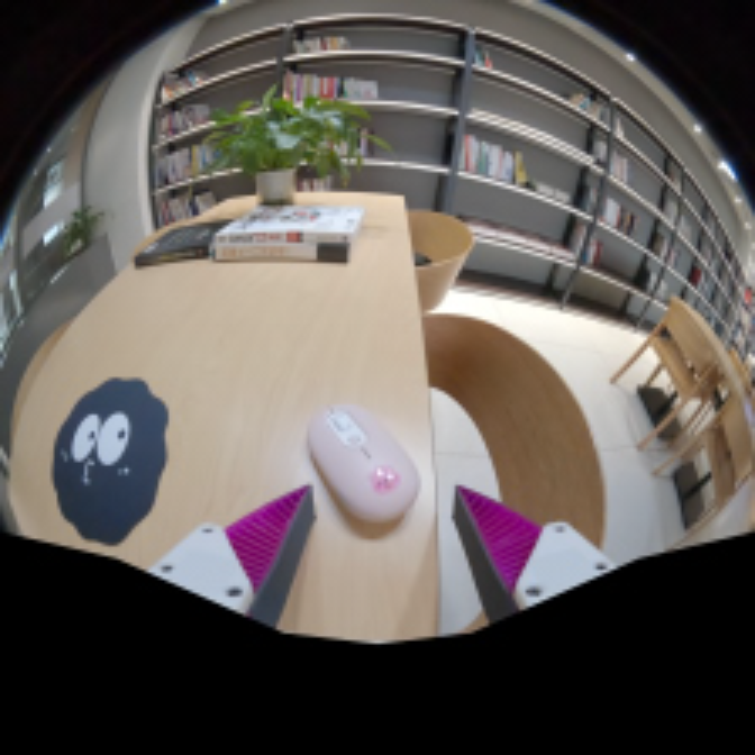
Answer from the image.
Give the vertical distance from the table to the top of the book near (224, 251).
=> 0.031 metres
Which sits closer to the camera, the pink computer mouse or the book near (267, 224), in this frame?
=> The pink computer mouse
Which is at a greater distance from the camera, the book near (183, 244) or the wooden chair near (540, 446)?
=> The book
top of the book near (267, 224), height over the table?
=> 0.054 metres
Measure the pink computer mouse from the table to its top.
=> 0.038 metres
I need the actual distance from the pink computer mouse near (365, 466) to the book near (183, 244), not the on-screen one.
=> 0.600 metres
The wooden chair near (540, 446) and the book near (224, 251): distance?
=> 0.603 metres
